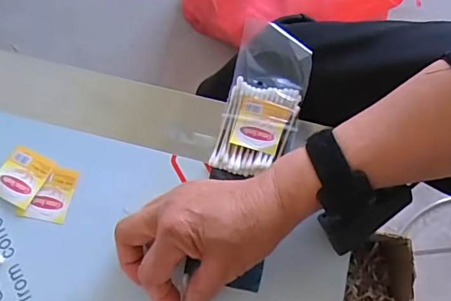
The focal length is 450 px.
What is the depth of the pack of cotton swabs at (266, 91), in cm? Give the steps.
Edges: (277, 25), (236, 179)
Physical span ≈ 13.6 cm
Apparent span = √((277 − 236)² + (179 − 25)²) = 159 px
Distance from the camera = focal length × physical span / apparent span = 450 × 13.6 / 159 = 38.5 cm
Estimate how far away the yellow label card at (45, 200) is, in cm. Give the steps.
Edges: (58, 166), (40, 220)
Physical span ≈ 4.7 cm
Apparent span = √((58 − 40)² + (220 − 166)²) = 57 px
Distance from the camera = focal length × physical span / apparent span = 450 × 4.7 / 57 = 37.1 cm
